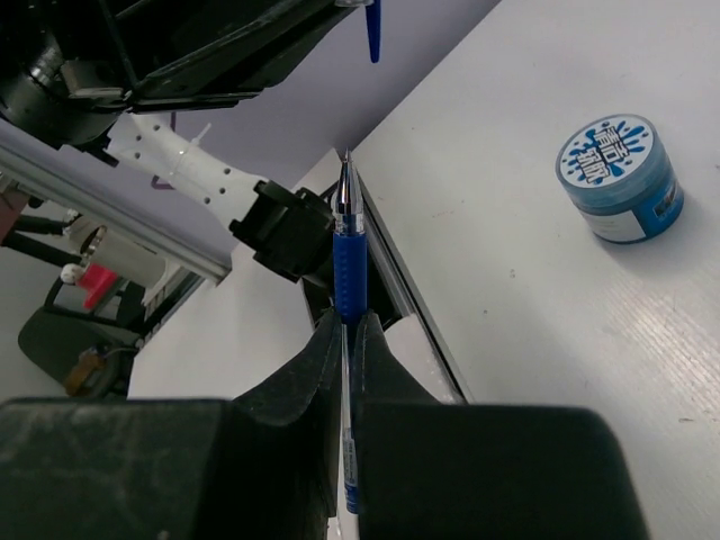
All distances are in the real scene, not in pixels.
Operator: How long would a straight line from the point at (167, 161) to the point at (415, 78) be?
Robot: 16.8 inches.
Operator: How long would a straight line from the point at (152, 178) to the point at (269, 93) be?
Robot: 8.8 inches.
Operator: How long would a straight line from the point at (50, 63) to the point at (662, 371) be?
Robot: 14.1 inches.
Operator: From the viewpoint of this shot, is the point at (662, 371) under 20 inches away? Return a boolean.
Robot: True
